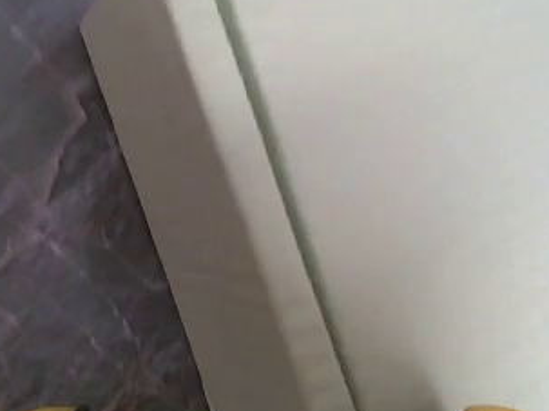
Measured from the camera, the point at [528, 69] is 108 millimeters away.
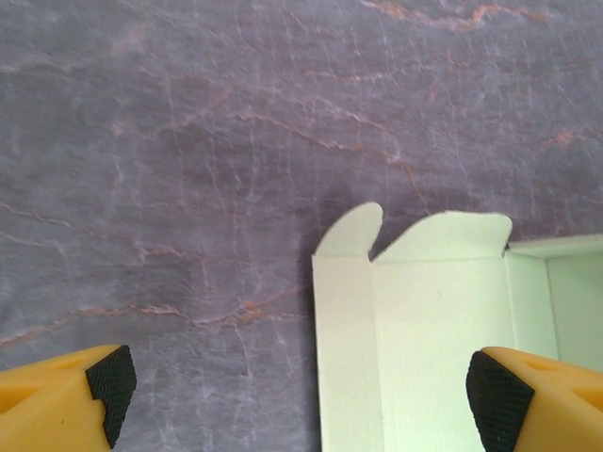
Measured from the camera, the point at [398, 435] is 197 millimeters away.
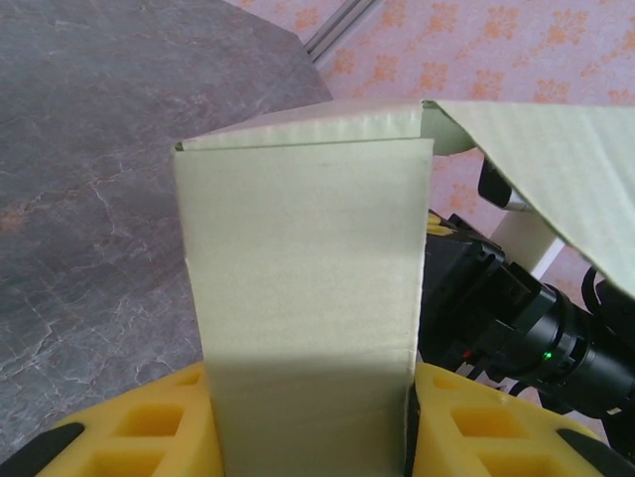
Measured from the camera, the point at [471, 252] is 193 millimeters away.
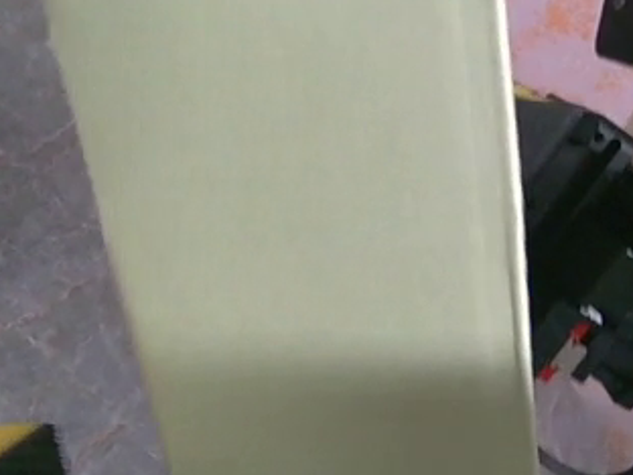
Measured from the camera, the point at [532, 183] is 204 millimeters away.
